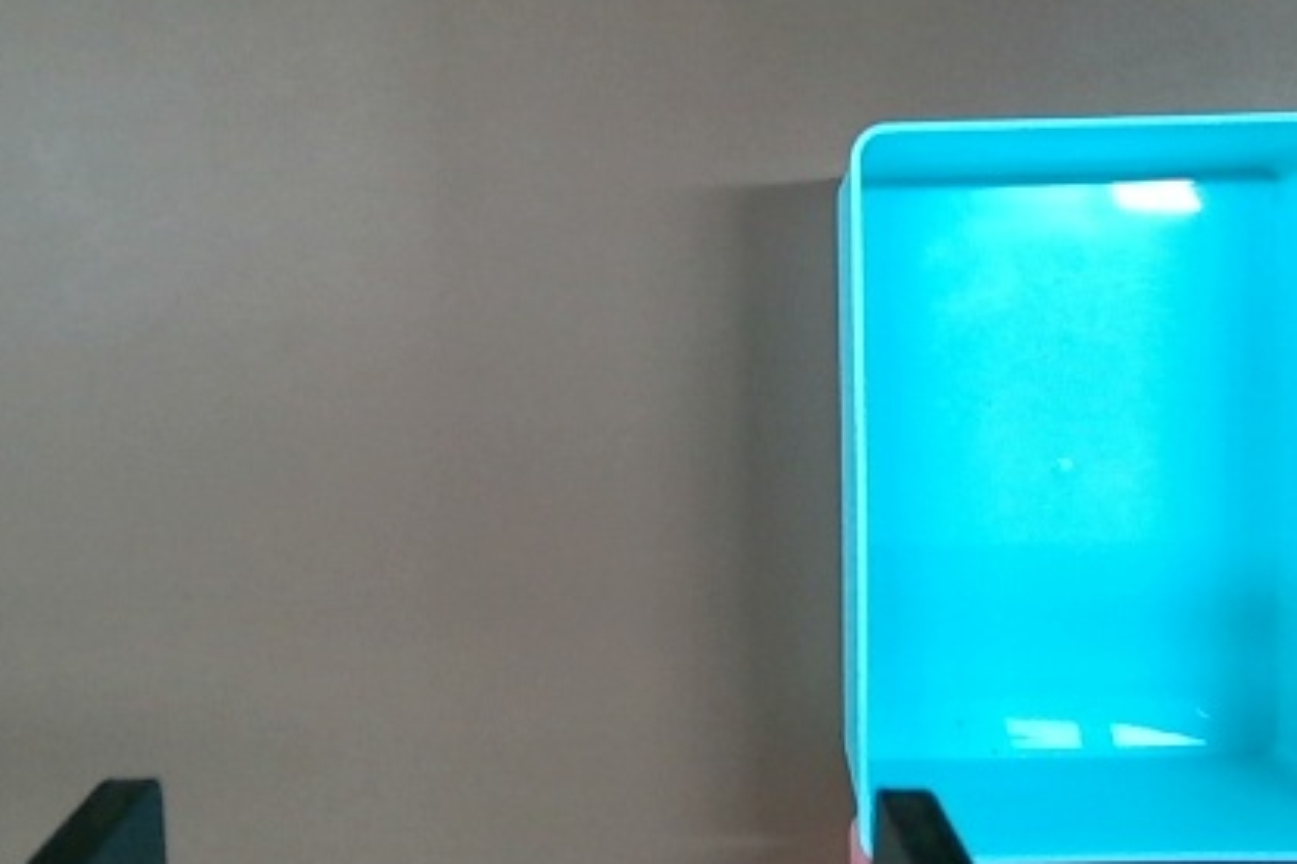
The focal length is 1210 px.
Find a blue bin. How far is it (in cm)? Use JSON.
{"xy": [1139, 332], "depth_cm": 60.8}
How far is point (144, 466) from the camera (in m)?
0.63
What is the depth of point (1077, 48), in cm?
60.5
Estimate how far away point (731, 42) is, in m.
0.61
